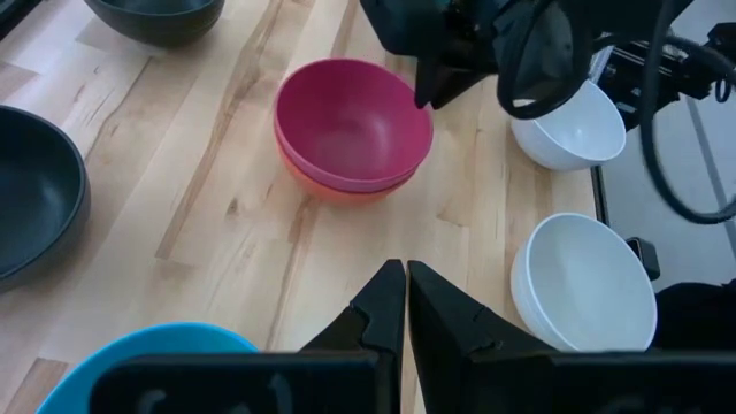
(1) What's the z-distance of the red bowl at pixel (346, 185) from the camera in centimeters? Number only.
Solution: 32.4
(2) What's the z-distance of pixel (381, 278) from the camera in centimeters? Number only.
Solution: 9.0
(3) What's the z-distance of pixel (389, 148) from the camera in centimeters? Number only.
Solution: 41.4
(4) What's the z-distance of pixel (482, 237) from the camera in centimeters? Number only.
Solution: 44.0
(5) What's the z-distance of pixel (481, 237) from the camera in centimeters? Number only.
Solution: 43.9
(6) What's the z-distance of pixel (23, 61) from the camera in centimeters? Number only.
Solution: 37.6
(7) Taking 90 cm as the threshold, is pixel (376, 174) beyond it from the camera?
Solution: Nope.
